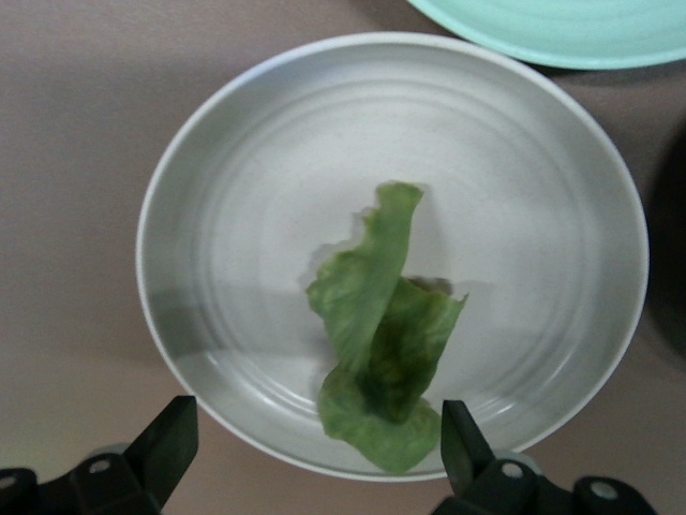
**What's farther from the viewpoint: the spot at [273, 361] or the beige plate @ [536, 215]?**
spot at [273, 361]

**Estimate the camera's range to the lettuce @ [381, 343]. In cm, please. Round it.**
16

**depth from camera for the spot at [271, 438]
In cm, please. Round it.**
21

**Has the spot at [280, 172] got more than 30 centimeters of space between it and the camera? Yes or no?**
No.

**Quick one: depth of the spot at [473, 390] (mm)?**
202

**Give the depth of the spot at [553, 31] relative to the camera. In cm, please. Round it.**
13

